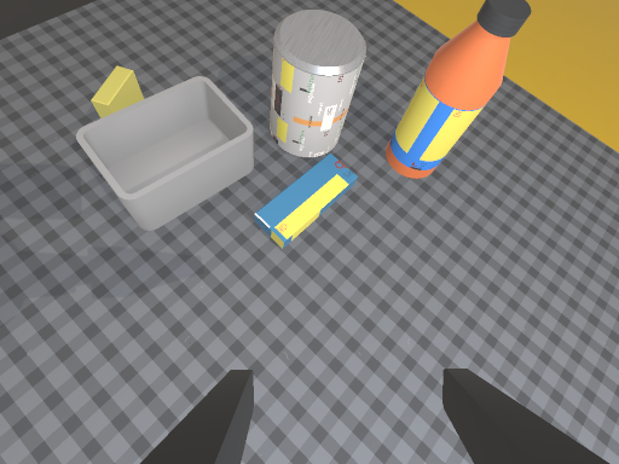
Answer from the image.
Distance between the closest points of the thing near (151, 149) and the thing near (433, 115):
14 centimetres
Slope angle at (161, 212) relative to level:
90°
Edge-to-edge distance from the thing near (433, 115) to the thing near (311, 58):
5 centimetres
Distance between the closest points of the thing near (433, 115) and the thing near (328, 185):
5 centimetres
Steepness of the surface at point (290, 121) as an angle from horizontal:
90°
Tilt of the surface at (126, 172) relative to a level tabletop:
0°
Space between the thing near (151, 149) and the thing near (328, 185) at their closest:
4 centimetres
